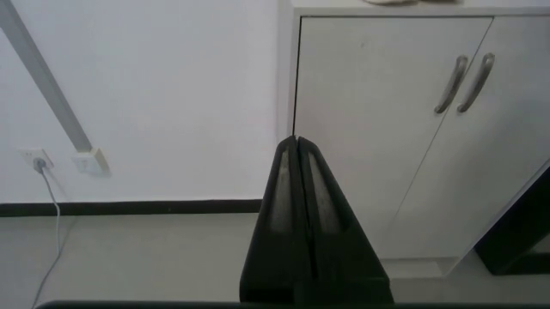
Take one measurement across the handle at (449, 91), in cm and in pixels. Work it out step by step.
Physical size ~ 7.3 cm
Opposite edges: (440, 113), (465, 56)
Size in pixels = sqrt((465 - 440)**2 + (113 - 56)**2) = 62 px
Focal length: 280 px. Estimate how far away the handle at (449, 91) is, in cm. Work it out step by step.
Distance from the camera = focal length * physical size / size in pixels = 280 * 7.3 / 62 = 33.0 cm
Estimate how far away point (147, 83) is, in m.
0.576
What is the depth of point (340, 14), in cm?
29.0
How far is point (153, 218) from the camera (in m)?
0.818
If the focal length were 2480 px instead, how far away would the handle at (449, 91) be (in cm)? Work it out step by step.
Distance from the camera = focal length * physical size / size in pixels = 2480 * 7.3 / 62 = 292.0 cm
